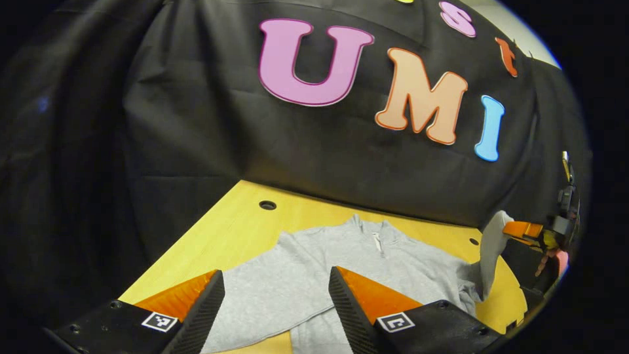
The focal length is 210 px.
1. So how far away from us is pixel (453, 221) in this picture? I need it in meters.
0.708 meters.
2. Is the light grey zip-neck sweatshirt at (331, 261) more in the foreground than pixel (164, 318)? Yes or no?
No.
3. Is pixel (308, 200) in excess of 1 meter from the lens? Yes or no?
No.
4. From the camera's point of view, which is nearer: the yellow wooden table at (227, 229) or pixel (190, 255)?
Pixel (190, 255).
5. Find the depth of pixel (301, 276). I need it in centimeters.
34.7 centimeters.
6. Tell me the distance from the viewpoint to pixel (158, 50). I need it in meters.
0.381 meters.
